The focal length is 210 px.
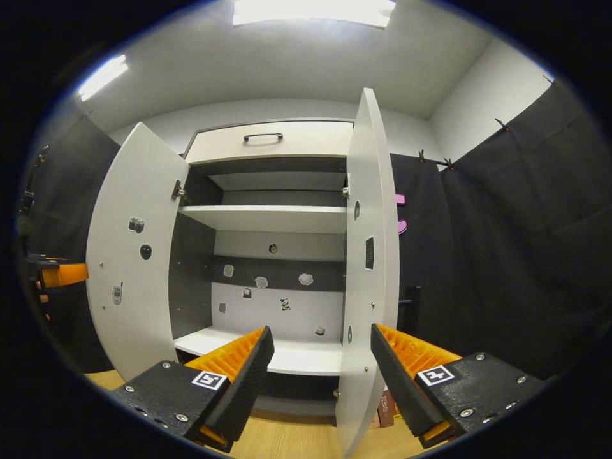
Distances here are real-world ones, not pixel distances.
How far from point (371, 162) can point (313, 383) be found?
0.55 meters

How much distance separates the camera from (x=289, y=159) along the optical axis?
326 mm

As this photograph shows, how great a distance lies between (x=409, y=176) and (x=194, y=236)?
2.299 ft

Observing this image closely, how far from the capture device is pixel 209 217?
1.208 ft

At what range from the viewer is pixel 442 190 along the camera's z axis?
2.046 ft

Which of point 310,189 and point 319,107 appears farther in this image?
point 319,107

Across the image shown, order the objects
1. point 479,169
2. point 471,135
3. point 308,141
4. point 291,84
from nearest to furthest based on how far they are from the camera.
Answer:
point 308,141 → point 479,169 → point 471,135 → point 291,84

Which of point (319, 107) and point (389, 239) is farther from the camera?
point (319, 107)

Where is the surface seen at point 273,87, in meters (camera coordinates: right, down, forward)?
(-0.256, -1.159, 1.122)

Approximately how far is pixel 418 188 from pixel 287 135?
1.712 ft

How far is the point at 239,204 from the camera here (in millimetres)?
495

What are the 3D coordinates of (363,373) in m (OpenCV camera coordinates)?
(0.046, 0.138, 0.127)

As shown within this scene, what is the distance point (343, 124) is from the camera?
0.34 meters

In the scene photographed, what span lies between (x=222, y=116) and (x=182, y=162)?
119.7 centimetres

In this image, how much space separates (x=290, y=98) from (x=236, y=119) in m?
0.44

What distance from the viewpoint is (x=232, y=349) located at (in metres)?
0.09

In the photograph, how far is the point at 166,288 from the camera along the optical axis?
0.966 feet

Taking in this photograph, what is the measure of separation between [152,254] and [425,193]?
78.5 centimetres

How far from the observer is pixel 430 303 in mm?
512

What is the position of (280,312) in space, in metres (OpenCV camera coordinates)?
(-0.062, 0.221, 0.442)

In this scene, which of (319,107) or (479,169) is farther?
(319,107)

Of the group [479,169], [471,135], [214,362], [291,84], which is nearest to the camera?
[214,362]

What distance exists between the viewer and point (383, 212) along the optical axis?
12.2 cm
